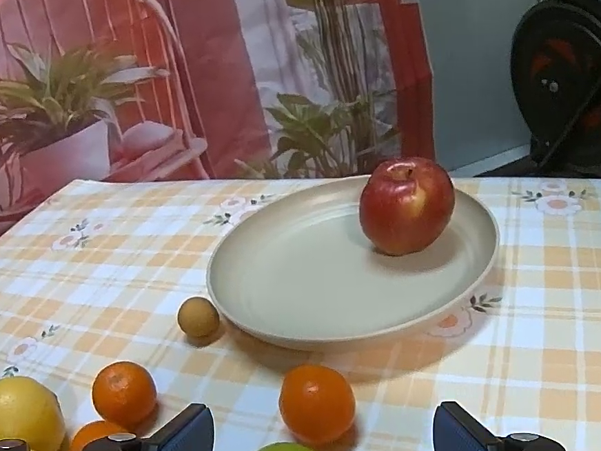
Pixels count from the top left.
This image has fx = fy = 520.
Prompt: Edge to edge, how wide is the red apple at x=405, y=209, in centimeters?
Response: 6.2 cm

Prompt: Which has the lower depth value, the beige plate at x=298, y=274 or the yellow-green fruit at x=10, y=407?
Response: The yellow-green fruit

